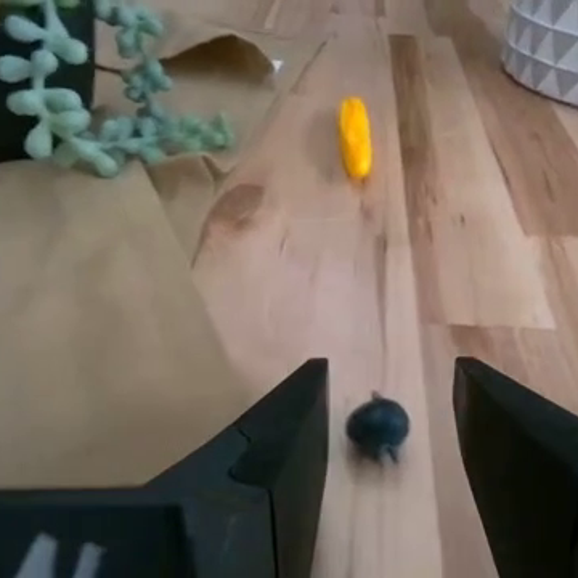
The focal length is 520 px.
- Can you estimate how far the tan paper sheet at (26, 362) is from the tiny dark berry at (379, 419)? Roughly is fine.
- 95 mm
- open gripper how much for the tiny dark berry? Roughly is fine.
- 14 mm
